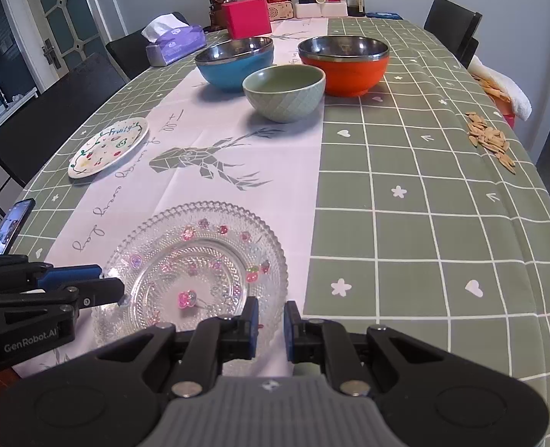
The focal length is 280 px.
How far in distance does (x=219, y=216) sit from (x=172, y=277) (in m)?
0.056

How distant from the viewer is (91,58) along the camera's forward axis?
555 mm

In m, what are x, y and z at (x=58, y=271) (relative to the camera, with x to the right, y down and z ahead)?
(-0.155, 0.032, 0.160)

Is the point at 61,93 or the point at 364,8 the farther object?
the point at 364,8

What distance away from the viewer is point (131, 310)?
174 millimetres

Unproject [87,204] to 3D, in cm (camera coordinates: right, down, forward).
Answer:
(-23.5, -2.7, 30.4)

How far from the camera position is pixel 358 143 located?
291mm

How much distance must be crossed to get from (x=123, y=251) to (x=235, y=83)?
31.9 cm

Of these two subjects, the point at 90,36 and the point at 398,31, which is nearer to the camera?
the point at 398,31

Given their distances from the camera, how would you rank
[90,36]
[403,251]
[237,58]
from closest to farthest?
1. [403,251]
2. [237,58]
3. [90,36]

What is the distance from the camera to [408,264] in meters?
0.191

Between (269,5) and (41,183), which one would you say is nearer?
(41,183)

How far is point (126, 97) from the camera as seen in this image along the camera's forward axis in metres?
0.548

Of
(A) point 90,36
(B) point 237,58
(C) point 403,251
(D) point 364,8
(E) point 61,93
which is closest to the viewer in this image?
(C) point 403,251

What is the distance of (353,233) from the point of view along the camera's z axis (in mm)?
217

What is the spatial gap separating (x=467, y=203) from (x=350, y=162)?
121mm

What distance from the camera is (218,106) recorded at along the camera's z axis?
0.403 meters

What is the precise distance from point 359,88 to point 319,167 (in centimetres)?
16.2

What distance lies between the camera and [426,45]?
53.0 centimetres

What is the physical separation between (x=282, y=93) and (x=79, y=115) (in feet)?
1.798

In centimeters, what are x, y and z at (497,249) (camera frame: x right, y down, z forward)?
(18.3, 1.8, 18.2)

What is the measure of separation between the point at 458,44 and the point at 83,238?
2.614 ft

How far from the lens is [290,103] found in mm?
292
